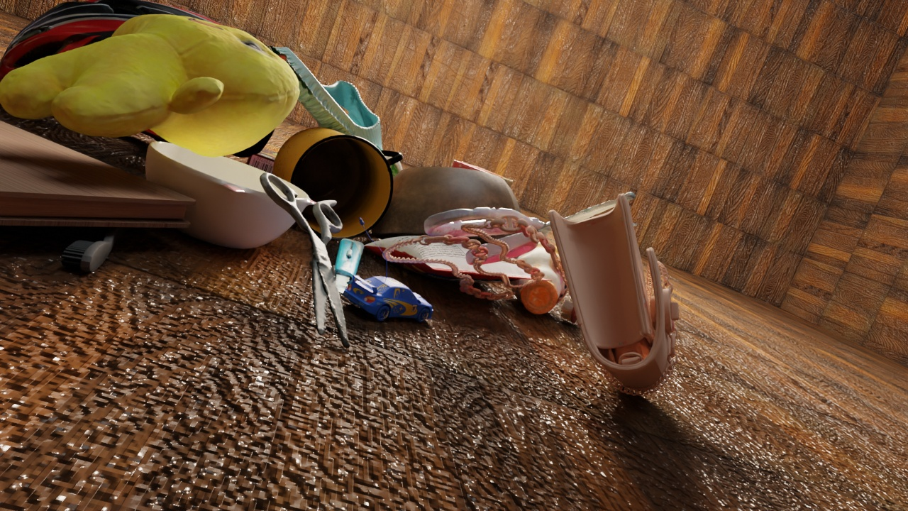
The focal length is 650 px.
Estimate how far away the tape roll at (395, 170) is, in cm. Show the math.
Edge pixels: (385, 150), (377, 224)
Real span across the view ≈ 8.7 cm
Apparent span = √((385 − 377)² + (224 − 150)²) = 74 px
Depth = focal length × real span / apparent span = 650 × 8.7 / 74 = 76.4 cm
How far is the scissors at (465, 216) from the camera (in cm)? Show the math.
Edge pixels: (425, 221), (634, 199)
Real span across the view ≈ 15.3 cm
Apparent span = √((634 − 425)² + (221 − 199)²) = 210 px
Depth = focal length × real span / apparent span = 650 × 15.3 / 210 = 47.4 cm
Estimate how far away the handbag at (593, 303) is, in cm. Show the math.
Edge pixels: (396, 243), (657, 385)
Real span across the view ≈ 22.2 cm
Apparent span = √((657 − 396)² + (385 − 243)²) = 297 px
Depth = focal length × real span / apparent span = 650 × 22.2 / 297 = 48.6 cm
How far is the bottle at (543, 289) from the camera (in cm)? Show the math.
Edge pixels: (541, 243), (541, 314)
Real span across the view ≈ 7.3 cm
Apparent span = 314 − 243 = 71 px
Depth = focal length × real span / apparent span = 650 × 7.3 / 71 = 66.8 cm
